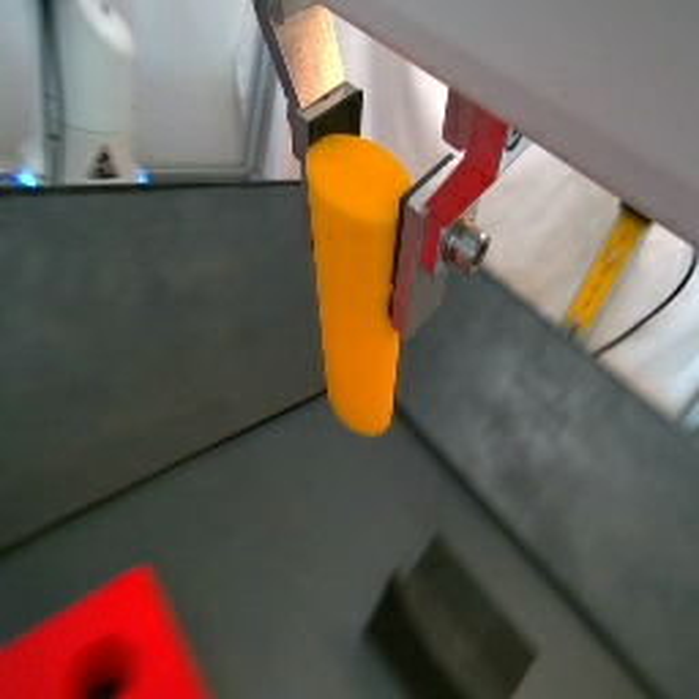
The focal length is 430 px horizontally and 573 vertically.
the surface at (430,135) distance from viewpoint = 0.73 m
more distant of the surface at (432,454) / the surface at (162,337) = the surface at (432,454)
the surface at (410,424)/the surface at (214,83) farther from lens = the surface at (214,83)
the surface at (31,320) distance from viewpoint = 0.35 m
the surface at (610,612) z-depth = 0.47 m
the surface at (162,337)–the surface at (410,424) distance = 0.34 m
